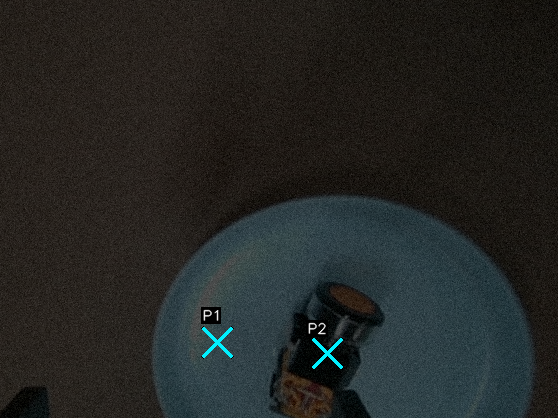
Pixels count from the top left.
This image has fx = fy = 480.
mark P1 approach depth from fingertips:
9.3 centimetres.
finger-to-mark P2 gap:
8.3 centimetres.
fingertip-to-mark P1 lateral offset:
0.8 centimetres right.
